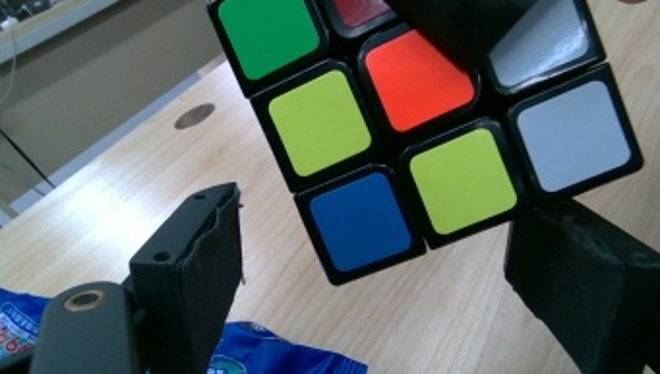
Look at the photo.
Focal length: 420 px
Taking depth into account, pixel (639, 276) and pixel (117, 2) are 68.7 inches apart.
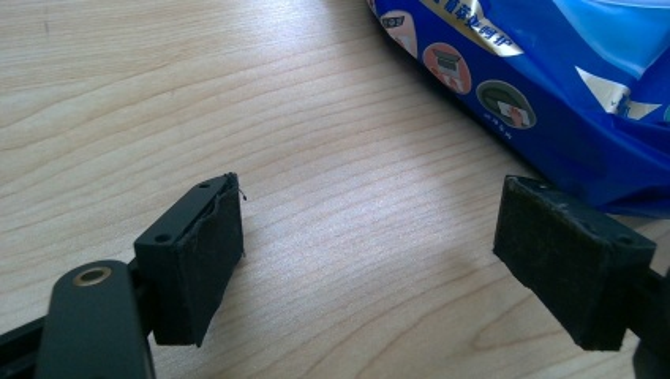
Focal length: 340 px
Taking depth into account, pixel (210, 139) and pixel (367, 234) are 2.6 inches apart.
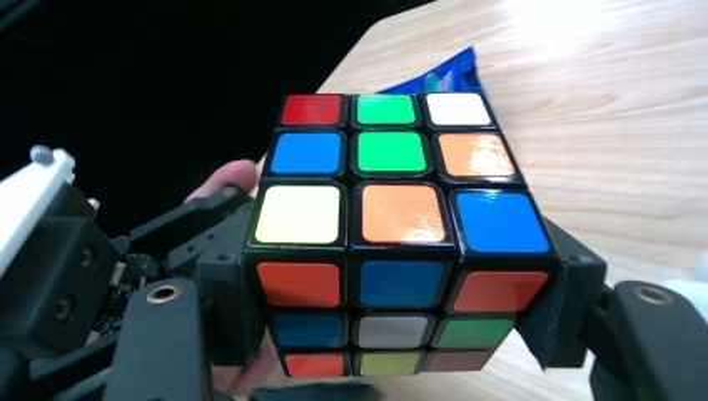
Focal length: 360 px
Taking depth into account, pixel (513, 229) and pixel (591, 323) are 0.9 inches apart.
